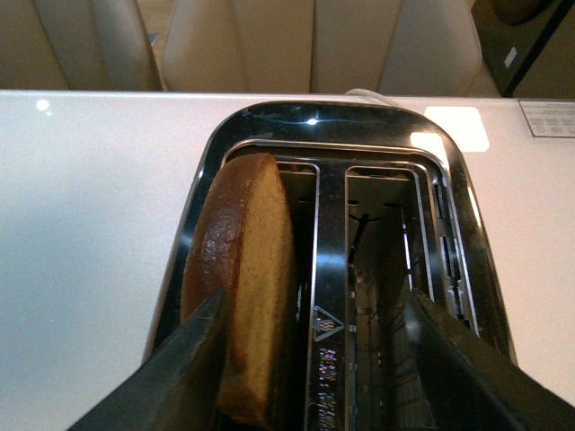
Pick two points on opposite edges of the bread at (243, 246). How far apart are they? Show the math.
Actual span ≈ 10.3 cm
Edges: (223, 413), (255, 155)
Span in the image = √((255 - 223)² + (413 - 155)²) = 260 px
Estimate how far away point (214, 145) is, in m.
0.204
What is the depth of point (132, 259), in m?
0.375
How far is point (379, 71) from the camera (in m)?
0.628
